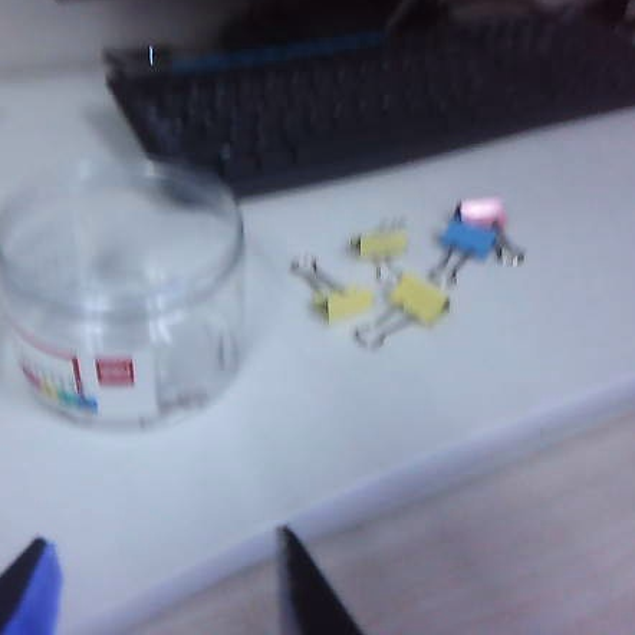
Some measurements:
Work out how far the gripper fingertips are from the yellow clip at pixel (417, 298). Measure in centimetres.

24.6

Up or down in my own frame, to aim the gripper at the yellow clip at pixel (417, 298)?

down

